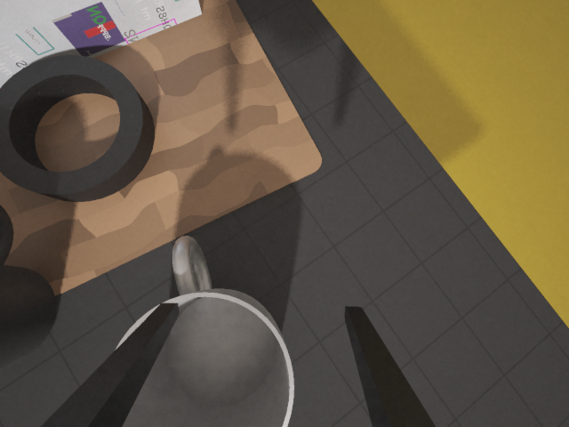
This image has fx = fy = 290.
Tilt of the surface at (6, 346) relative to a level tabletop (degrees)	86
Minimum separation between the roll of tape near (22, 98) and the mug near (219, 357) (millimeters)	73
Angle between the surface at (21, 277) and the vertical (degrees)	5
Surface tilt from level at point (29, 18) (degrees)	90
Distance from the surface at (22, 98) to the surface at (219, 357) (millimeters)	237
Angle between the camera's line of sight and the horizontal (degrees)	79
